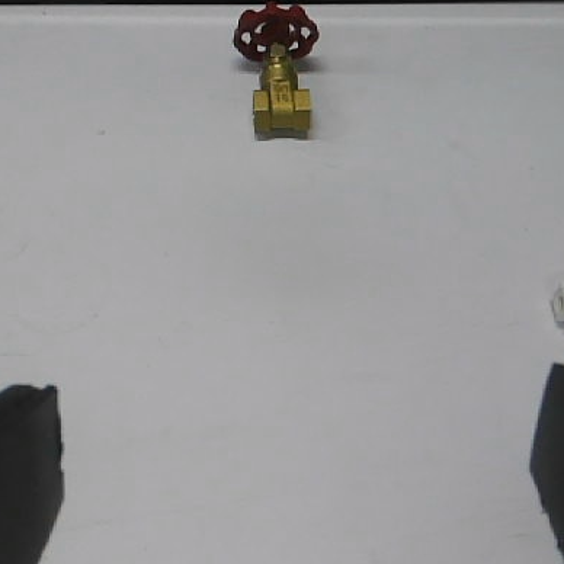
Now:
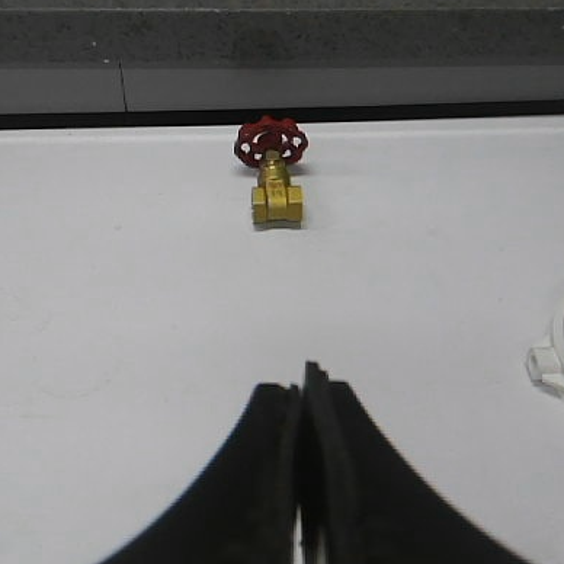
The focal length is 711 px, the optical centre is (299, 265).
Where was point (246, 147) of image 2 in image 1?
[247, 37]
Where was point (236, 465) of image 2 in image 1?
on the gripper
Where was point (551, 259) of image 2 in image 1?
out of view
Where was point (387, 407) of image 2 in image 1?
[399, 353]
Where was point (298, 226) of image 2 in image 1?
[306, 135]
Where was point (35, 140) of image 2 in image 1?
[5, 18]
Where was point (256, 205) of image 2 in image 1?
[258, 111]
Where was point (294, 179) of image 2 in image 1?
[302, 78]
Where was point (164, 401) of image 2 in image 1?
[157, 341]
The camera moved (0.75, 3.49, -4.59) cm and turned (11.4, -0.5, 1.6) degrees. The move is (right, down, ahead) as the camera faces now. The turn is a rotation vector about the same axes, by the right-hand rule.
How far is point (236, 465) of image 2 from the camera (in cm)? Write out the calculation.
Match in image 1: it moves with the camera, so can't triangulate
Estimated depth ≈ 9.1 cm
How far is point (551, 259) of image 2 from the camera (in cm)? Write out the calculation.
Match in image 1: out of view, so can't triangulate
Estimated depth ≈ 47.0 cm
